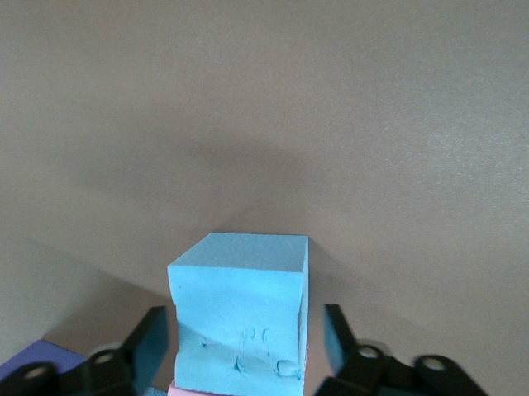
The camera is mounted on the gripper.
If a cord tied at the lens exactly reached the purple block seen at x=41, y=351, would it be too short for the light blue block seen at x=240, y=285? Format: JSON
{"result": "no"}

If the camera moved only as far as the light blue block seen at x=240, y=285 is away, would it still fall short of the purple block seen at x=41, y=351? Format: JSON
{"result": "yes"}

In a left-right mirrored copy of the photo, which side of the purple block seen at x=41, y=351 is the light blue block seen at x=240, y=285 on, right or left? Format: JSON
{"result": "left"}

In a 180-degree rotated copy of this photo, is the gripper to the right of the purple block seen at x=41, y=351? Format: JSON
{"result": "no"}

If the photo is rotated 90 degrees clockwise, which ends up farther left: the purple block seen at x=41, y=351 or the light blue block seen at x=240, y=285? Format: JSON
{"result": "the purple block"}

